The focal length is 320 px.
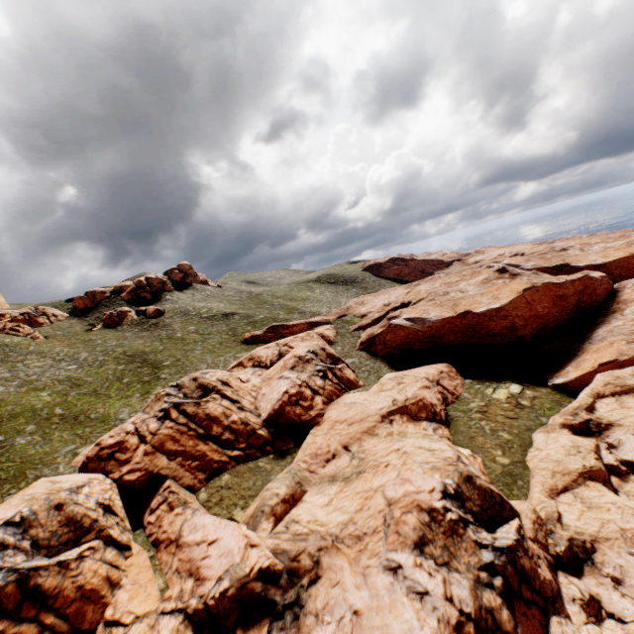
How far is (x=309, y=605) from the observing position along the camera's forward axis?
1848cm

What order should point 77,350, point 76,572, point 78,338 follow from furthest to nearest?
point 78,338 → point 77,350 → point 76,572

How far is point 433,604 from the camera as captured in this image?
15.3 meters

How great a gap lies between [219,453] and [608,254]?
78.9 meters

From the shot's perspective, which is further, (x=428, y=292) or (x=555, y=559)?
(x=428, y=292)

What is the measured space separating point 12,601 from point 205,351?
40054 millimetres

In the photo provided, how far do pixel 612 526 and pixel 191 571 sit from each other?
28343 mm

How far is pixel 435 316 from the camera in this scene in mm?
48875

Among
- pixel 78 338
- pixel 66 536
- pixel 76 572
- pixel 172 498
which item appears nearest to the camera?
pixel 76 572

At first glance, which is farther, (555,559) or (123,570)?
(123,570)

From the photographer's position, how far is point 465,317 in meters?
47.5

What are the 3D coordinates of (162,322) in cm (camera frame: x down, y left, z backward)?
(116, 3289, -6769)

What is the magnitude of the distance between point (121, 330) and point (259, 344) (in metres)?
30.6

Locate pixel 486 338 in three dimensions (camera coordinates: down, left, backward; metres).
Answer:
(3.31, -26.38, -49.22)

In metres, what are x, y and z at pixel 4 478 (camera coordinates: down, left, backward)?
(15.54, 29.98, -30.41)

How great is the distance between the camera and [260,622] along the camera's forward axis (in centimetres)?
1845

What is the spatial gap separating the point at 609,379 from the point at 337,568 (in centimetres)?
3260

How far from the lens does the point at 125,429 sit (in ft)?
102

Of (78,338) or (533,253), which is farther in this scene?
(533,253)

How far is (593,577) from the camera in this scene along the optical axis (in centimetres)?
1934

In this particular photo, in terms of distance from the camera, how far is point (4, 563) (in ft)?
60.9

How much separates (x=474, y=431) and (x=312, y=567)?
70.8ft

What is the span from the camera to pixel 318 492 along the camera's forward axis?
26.6 metres
